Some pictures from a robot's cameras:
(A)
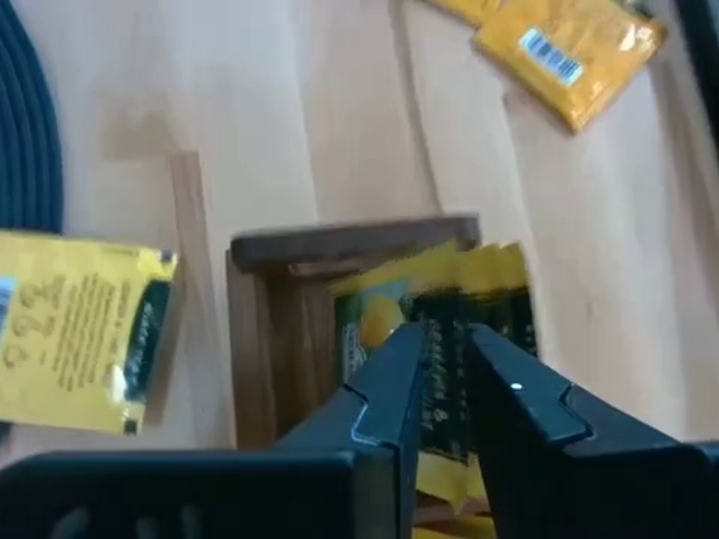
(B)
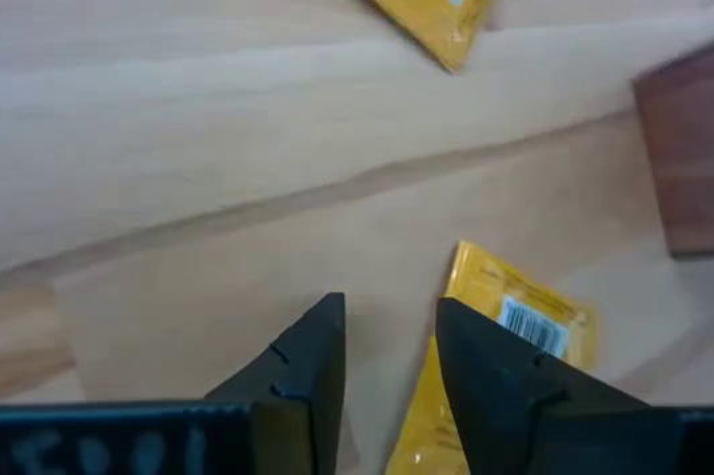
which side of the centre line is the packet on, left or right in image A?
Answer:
Left.
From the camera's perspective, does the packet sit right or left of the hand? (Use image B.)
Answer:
Right.
